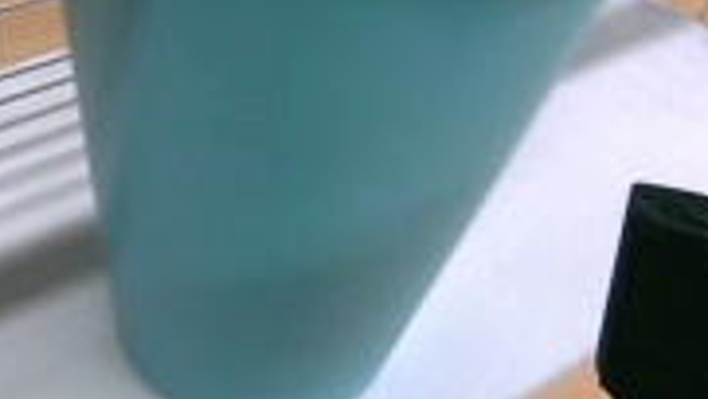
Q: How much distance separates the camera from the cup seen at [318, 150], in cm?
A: It's roughly 10.7 cm from the lens.
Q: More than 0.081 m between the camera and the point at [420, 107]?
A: Yes.
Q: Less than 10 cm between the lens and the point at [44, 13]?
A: No.
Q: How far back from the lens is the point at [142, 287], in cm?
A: It's roughly 14.4 cm from the lens.
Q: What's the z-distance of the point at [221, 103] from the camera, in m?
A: Depth: 0.103 m.
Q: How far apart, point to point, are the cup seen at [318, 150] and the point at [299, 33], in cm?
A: Straight line: 1.9 cm.
